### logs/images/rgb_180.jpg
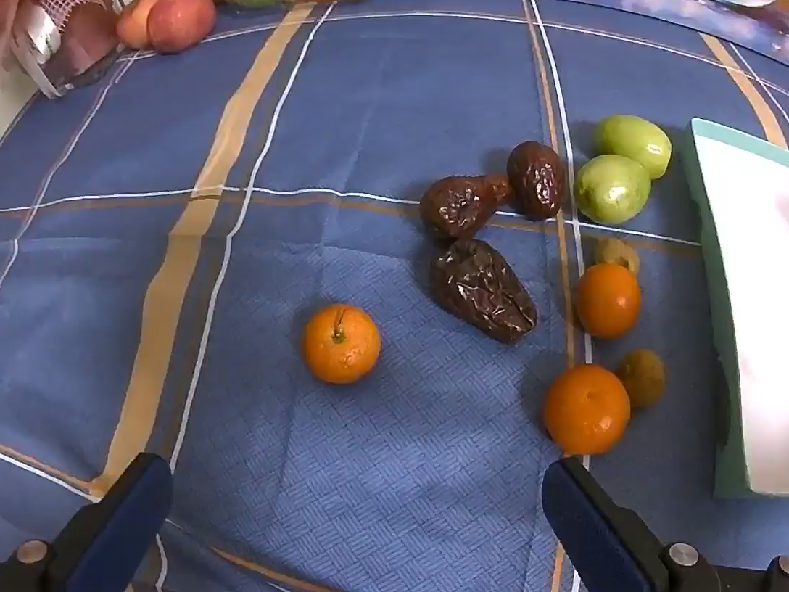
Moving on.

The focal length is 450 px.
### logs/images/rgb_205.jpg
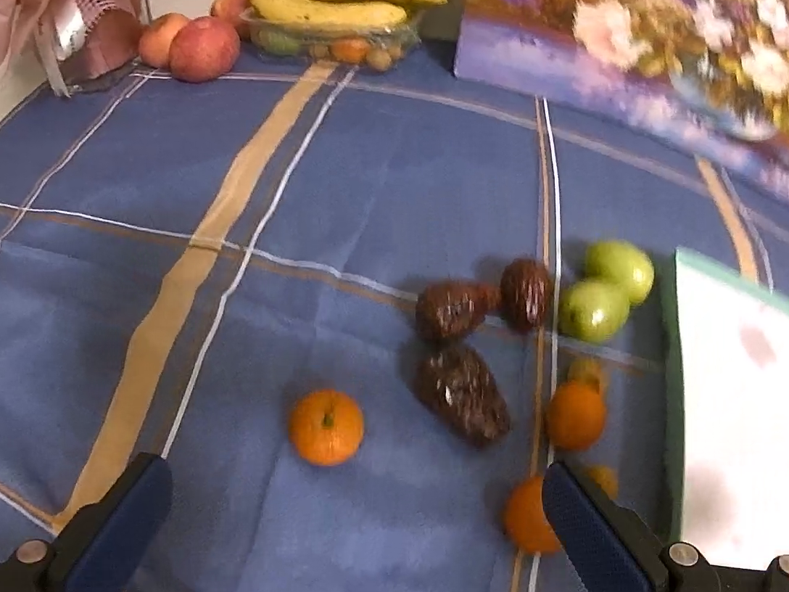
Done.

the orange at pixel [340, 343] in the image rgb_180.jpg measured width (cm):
3.5
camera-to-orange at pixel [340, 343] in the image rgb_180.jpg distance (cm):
19.1
